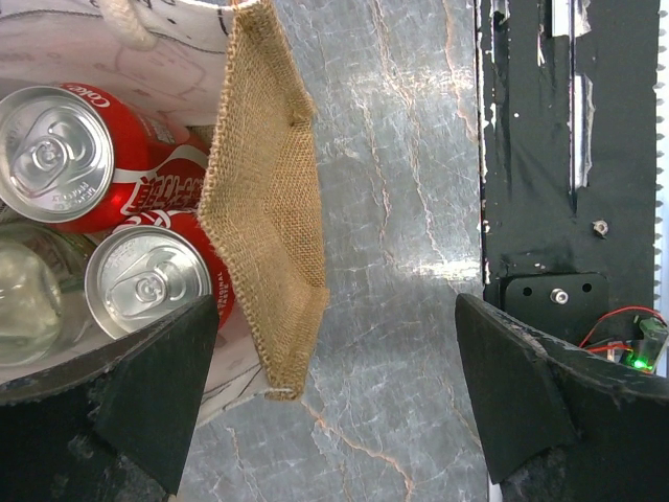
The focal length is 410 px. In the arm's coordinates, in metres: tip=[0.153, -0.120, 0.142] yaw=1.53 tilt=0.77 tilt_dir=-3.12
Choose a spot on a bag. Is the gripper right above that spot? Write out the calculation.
Bag: pixel (163, 54)
Going straight down, the gripper lands at: (347, 255)
Error right in the image: about -0.070 m
Error up in the image: about 0.096 m
Image right, in the arm's axes = (cos(yaw), sin(yaw)) = (cos(1.53), sin(1.53)) = (0.041, 0.999)
Image up, in the arm's axes = (-sin(yaw), cos(yaw)) = (-0.999, 0.041)
Move = error right * image right + error up * image up = -0.070 * (0.041, 0.999) + 0.096 * (-0.999, 0.041) = (-0.099, -0.066) m
New position = tip + move = (0.153, -0.120) + (-0.099, -0.066) = (0.054, -0.186) m
Length of the move = sqrt((-0.099)^2 + (-0.066)^2) = 0.119 m
Lined up (within 0.02 m)? 0.119 >= 0.02, so no
